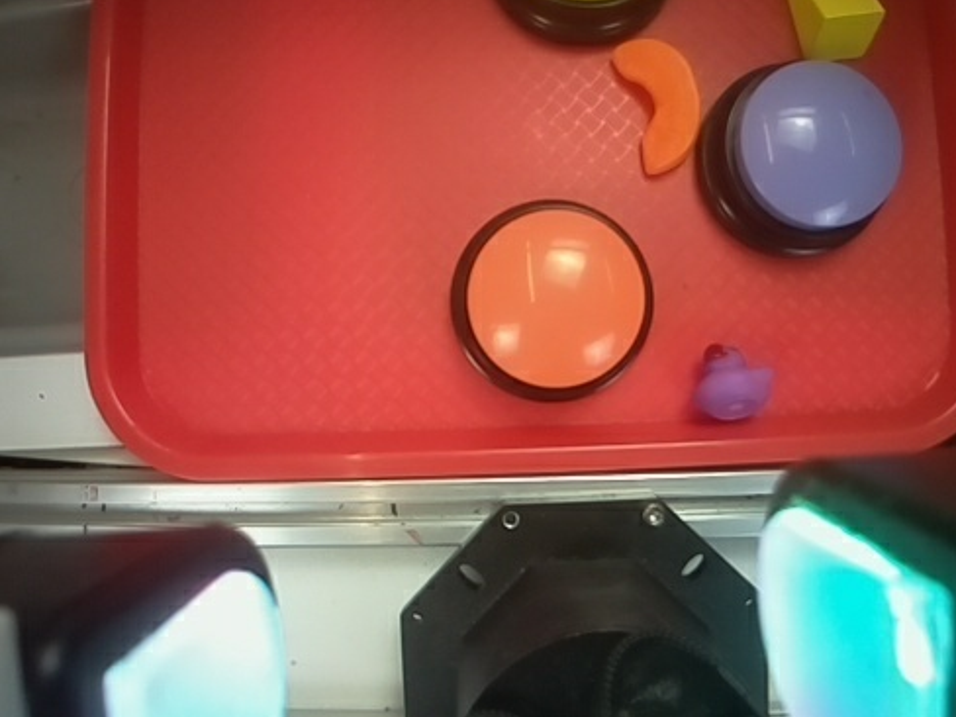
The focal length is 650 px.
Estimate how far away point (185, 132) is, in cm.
28.7
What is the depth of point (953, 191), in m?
0.292
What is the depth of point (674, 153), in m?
0.285
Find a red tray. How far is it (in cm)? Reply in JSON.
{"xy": [285, 245], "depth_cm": 28.7}
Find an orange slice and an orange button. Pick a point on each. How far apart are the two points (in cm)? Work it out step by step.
Orange slice: pixel (669, 104), depth ≈ 28.5 cm
Orange button: pixel (551, 300), depth ≈ 25.7 cm
Gap in the image plane ≈ 10.3 cm
Depth gap = 28.5 - 25.7 = 2.8 cm
Distance = sqrt(gap in the image plane^2 + depth gap^2) = sqrt(10.3^2 + 2.8^2) = 10.7 cm
